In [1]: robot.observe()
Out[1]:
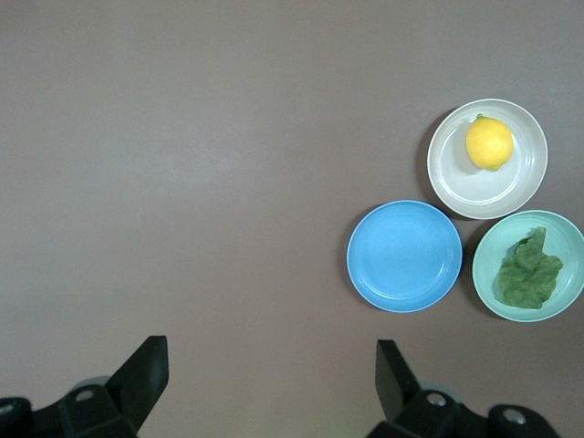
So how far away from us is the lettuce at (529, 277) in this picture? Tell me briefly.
Roughly 619 mm from the viewpoint.
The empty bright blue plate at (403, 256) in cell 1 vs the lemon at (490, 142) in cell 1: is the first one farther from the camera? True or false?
true
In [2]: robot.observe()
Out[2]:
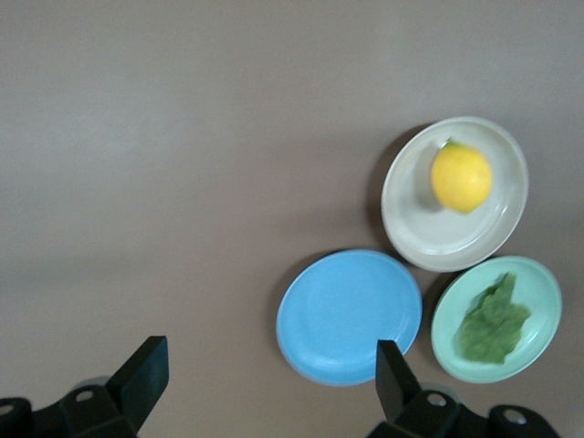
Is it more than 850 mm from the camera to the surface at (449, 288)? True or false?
false
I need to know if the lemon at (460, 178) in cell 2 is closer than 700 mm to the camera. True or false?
true
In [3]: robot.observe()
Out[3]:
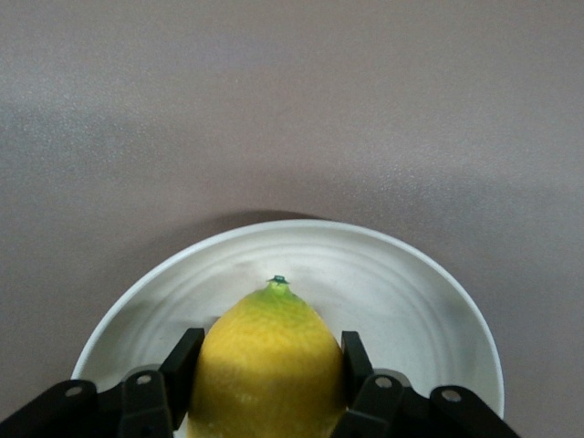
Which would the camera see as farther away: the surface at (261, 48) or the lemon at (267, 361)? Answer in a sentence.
The surface at (261, 48) is further.
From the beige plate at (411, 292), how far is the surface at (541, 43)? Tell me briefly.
approx 133 mm
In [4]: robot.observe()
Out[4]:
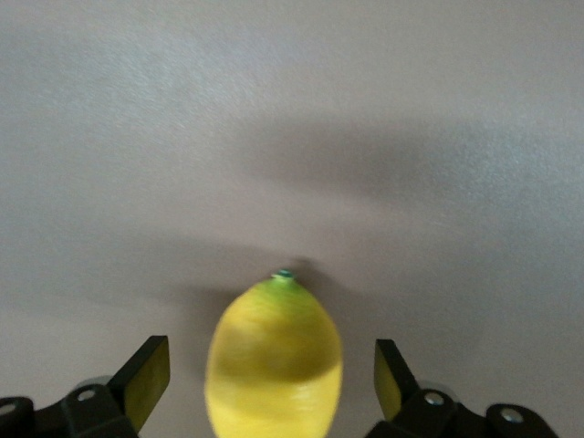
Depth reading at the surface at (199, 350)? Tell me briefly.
203 mm or so.
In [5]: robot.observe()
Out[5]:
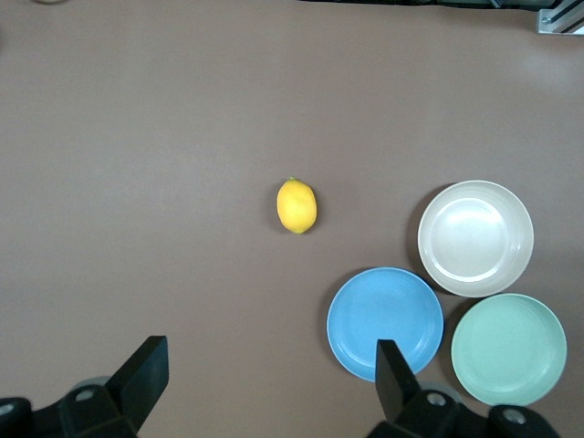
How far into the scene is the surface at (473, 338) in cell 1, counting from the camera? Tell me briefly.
Estimated at 647 mm.
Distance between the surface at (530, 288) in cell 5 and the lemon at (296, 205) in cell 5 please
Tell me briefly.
~440 mm
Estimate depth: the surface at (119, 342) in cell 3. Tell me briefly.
149 mm.
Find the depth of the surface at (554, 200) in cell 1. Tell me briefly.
Close to 609 mm.
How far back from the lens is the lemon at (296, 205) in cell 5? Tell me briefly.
Roughly 553 mm from the viewpoint.
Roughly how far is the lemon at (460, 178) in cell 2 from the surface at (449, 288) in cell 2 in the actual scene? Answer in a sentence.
I'd say 162 mm.
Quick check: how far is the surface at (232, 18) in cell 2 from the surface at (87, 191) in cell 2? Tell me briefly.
263 mm or so.
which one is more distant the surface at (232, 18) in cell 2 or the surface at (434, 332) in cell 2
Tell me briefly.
The surface at (434, 332) in cell 2, by depth.
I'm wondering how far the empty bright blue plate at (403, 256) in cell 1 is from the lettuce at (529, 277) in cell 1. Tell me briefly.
Around 223 mm.
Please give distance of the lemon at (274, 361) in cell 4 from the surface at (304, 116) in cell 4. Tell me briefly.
About 110 mm, straight-line.
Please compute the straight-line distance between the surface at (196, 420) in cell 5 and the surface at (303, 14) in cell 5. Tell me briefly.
737 mm
